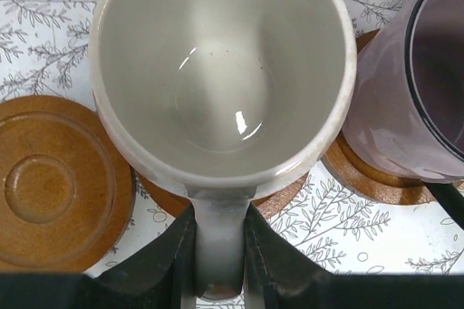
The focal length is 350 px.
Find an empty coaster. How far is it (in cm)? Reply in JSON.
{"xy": [36, 181], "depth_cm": 20.5}
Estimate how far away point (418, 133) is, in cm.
13.4
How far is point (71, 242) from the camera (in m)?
0.202
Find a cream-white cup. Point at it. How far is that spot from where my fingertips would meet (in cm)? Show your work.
Where the fingertips would meet: at (219, 210), depth ≈ 14.9 cm
Cream-white cup: at (222, 62), depth ≈ 14.4 cm
Forward = object depth - fingertip depth = 14.4 - 14.9 = -0.5 cm
Right of the fingertips ≈ 0.1 cm
Down from the fingertips ≈ -6.1 cm
Distance = sqrt(forward^2 + right^2 + down^2) = sqrt((-0.5)^2 + 0.1^2 + (-6.1)^2) = 6.1 cm
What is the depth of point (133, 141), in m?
0.102
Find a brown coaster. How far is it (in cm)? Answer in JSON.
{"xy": [288, 197], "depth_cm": 20.4}
